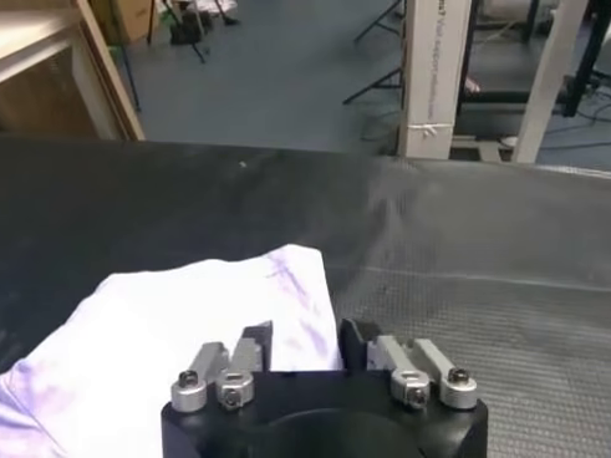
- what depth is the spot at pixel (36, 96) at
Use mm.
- 1174 mm
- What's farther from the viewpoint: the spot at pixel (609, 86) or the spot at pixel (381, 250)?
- the spot at pixel (609, 86)
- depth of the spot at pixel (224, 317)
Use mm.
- 258 mm
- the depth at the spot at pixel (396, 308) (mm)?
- 238 mm
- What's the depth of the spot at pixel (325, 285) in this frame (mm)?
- 241 mm
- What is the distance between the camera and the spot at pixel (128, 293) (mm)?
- 248 mm
